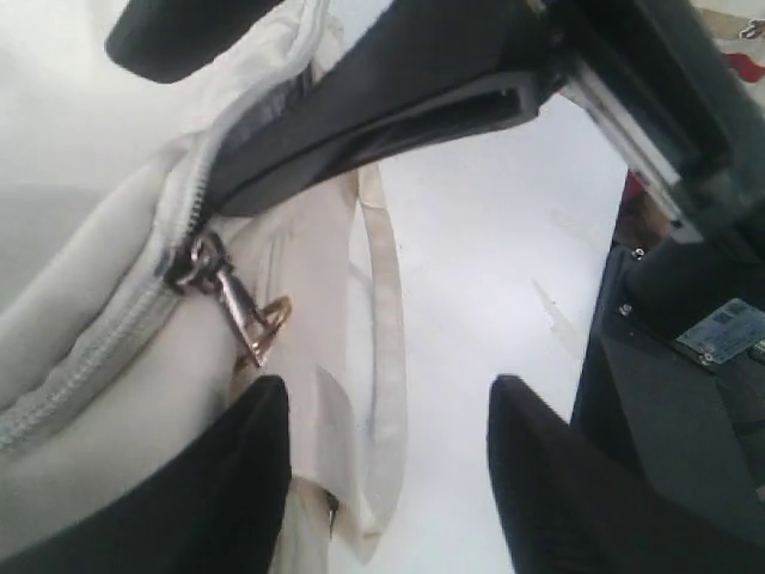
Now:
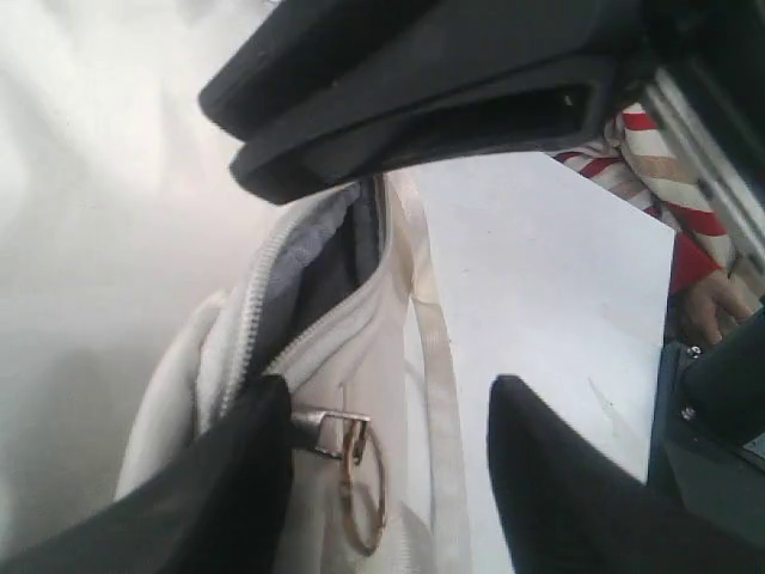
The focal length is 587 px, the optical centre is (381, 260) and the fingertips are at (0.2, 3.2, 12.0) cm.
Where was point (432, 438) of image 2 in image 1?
[376, 332]
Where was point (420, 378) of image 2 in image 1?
[367, 281]
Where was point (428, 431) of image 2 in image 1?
[373, 326]
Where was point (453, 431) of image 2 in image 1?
[397, 325]
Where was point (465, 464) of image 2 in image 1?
[406, 352]
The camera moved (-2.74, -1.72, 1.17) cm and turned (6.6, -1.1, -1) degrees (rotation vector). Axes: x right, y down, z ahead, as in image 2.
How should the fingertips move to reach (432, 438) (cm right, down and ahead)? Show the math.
In image 1: (376, 332)
Lens distortion: small
Corrected for the turn = (376, 332) rotated by (-6.6, 1.1, 1) degrees = (385, 402)
Parallax in x = 385 - 432 = -47 px
Pixels from centre = 385 - 381 = 4 px
Depth = (focal length * move right - pixels from centre * move ahead) / parallax = (587 * (-2.74) - 4 * 1.17) / (-47) = (-1608.38 - 4.68) / (-47) = -1613.06 / (-47) = 34.3 cm
Right of the camera = (x - centre x) * depth / focal length = (432 - 381) * 34.3 / 587 = 3.0 cm
Down from the camera = (y - centre y) * depth / focal length = (438 - 260) * 34.3 / 587 = 10.4 cm
Offset = (right, down, depth) - fingertips = (3.0, 10.4, 34.3) - (0.2, 3.2, 12.0) = (2.8, 7.2, 22.3) cm
Is that point where the fingertips would close? no
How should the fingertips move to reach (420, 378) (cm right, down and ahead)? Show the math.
In image 1: (367, 281)
Lens distortion: small
Corrected for the turn = (367, 281) rotated by (-6.6, 1.1, 1) degrees = (377, 349)
Parallax in x = 377 - 420 = -43 px
Pixels from centre = 377 - 381 = -4 px
Depth = (focal length * move right - pixels from centre * move ahead) / parallax = (587 * (-2.74) - (-4) * 1.17) / (-43) = (-1608.38 - (-4.68)) / (-43) = -1603.7 / (-43) = 37.3 cm
Right of the camera = (x - centre x) * depth / focal length = (420 - 381) * 37.3 / 587 = 2.5 cm
Down from the camera = (y - centre y) * depth / focal length = (378 - 260) * 37.3 / 587 = 7.5 cm
Offset = (right, down, depth) - fingertips = (2.5, 7.5, 37.3) - (0.2, 3.2, 12.0) = (2.3, 4.3, 25.3) cm
Is that point where the fingertips would close? no
